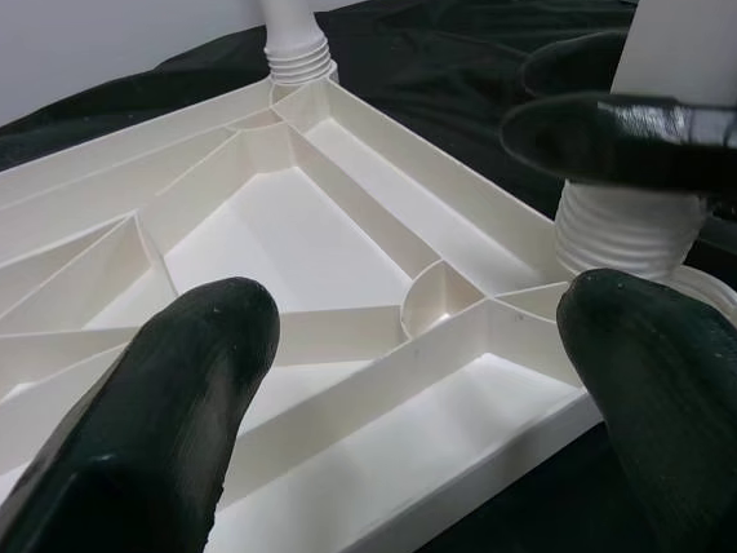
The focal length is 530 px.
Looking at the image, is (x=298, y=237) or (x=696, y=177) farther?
(x=298, y=237)

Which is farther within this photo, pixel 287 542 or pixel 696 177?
pixel 287 542

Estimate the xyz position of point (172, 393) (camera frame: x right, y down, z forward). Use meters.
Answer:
(-0.024, 0.014, 0.064)

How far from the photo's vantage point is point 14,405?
21.5 centimetres

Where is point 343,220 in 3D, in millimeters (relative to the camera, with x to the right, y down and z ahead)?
(-14, -33, 307)

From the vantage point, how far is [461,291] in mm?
228

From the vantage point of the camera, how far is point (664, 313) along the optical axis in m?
0.072

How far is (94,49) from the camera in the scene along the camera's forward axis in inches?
19.37

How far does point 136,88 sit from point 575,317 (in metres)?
0.499

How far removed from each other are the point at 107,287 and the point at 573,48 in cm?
24.4

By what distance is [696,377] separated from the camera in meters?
0.064

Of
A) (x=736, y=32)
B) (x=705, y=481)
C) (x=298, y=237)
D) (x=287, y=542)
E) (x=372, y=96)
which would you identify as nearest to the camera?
(x=705, y=481)

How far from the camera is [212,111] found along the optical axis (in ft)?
1.258

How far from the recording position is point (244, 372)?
0.278 feet

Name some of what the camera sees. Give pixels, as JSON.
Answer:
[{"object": "threads", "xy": [629, 225]}]

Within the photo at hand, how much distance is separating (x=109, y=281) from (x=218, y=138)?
0.439 feet

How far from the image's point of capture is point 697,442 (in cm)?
6.3

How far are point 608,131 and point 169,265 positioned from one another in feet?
0.789
